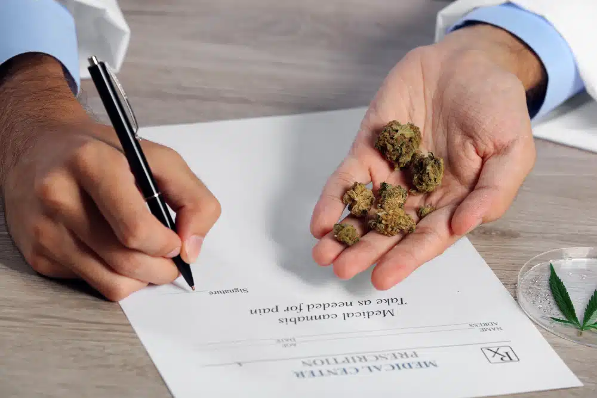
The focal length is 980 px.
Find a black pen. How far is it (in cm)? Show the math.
Pixel: (132, 147)
Opposite edges: (95, 58), (193, 289)
Size in pixels = sqrt((193 - 95)^2 + (289 - 58)^2) = 251 px
Actual size: about 12.7 cm
Distance = focal length * actual size / size in pixels = 980 * 12.7 / 251 = 49.6 cm
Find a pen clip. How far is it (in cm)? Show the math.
Pixel: (125, 101)
Opposite edges: (106, 63), (141, 139)
Size in pixels = sqrt((141 - 106)^2 + (139 - 63)^2) = 84 px
Actual size: about 4.4 cm
Distance = focal length * actual size / size in pixels = 980 * 4.4 / 84 = 51.3 cm
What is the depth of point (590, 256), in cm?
56.4
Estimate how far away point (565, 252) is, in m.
0.564
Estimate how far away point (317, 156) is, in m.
0.658
